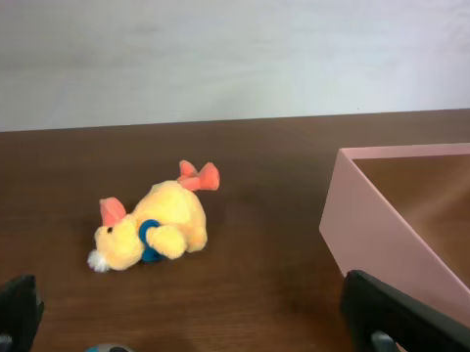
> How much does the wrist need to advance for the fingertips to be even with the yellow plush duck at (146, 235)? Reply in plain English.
173 mm or so.
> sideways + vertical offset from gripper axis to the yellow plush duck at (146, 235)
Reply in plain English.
The gripper should go 45 mm to the left and 108 mm down.
